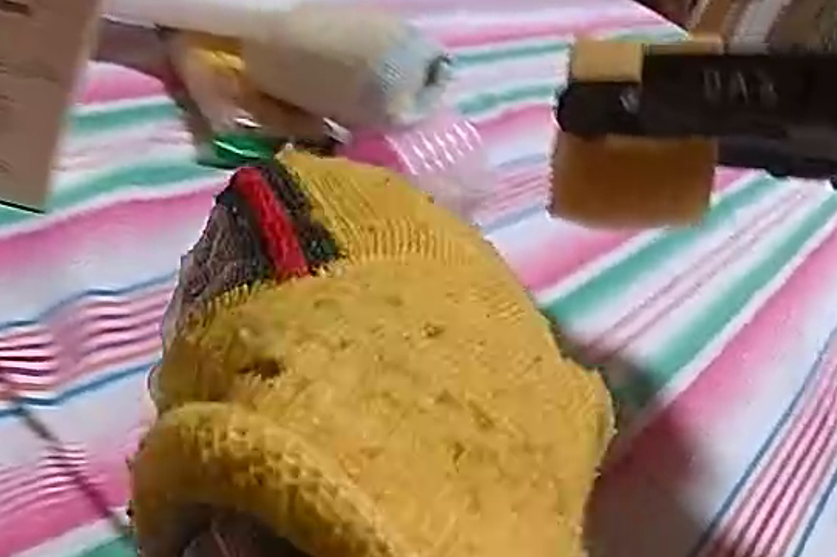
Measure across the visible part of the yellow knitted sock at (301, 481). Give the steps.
Actual size ≈ 4.1 cm
Edge pixels: (144, 443), (580, 548)
Size in the image = √((580 − 144)² + (548 − 443)²) = 448 px
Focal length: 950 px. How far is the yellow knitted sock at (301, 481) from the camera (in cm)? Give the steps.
Depth = focal length × actual size / size in the image = 950 × 4.1 / 448 = 8.7 cm
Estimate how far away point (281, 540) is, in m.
0.08
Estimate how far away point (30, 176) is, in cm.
29.9
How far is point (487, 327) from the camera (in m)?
0.10
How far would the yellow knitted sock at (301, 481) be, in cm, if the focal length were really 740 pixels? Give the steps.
Depth = focal length × actual size / size in the image = 740 × 4.1 / 448 = 6.8 cm
